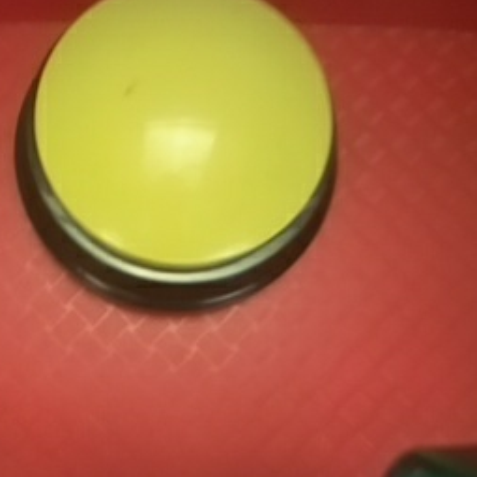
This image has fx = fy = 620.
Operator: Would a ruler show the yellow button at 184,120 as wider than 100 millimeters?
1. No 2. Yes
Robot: 1.
